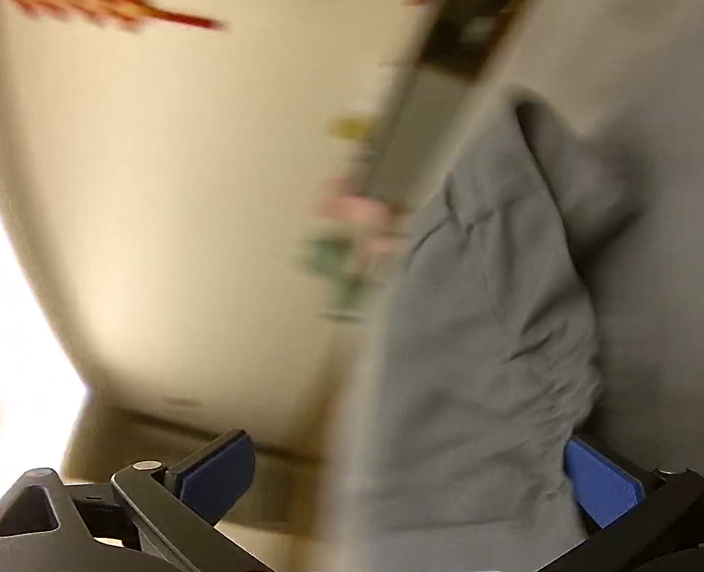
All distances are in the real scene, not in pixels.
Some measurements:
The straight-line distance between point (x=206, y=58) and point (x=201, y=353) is 8.1 feet.
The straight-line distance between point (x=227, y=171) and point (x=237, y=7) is 2.8 feet.
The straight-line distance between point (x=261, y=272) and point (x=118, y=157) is 3.5 feet.
